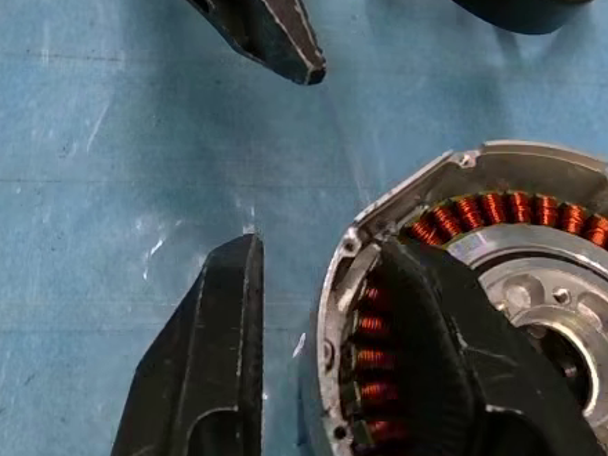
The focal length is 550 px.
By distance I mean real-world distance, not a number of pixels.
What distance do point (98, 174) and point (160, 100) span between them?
0.031 metres

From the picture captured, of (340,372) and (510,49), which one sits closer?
(340,372)

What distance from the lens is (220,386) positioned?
61mm

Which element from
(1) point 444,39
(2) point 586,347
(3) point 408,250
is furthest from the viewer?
(1) point 444,39

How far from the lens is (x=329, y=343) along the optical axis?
0.341ft

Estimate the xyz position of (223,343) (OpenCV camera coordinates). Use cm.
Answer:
(-1.0, 1.4, 6.7)

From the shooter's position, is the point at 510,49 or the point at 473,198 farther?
the point at 510,49

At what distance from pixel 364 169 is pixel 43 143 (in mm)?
93

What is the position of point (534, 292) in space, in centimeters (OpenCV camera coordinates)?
(4.7, 1.3, 11.6)

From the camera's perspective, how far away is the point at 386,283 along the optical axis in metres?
0.100

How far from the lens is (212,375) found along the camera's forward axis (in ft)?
0.206

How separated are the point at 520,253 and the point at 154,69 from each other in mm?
117

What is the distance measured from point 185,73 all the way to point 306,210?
5.9 cm

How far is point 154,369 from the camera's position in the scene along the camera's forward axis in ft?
0.218

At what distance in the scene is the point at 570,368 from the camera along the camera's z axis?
0.111m

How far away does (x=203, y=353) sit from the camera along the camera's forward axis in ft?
0.216

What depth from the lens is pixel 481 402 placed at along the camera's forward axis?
0.063 m

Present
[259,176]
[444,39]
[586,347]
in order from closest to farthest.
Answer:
[586,347], [259,176], [444,39]

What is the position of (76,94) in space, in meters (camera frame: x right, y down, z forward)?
(-0.068, -0.040, 0.157)

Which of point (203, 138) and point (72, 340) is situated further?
point (203, 138)

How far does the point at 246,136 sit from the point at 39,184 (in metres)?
0.060

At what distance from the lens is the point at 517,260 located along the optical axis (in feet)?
0.383
